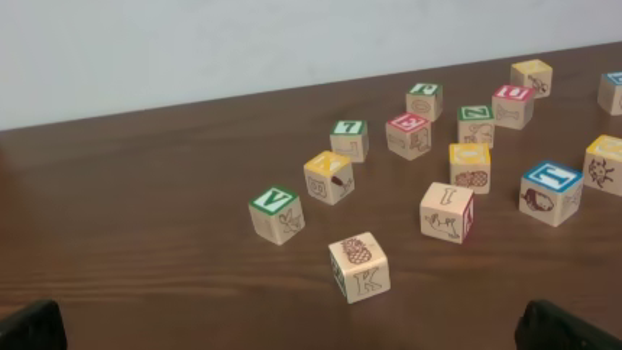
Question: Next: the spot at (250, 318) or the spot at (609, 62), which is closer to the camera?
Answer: the spot at (250, 318)

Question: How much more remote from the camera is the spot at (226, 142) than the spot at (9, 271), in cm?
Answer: 13.2 cm

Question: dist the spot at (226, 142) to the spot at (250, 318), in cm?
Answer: 25.7 cm

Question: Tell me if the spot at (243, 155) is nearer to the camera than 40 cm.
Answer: no

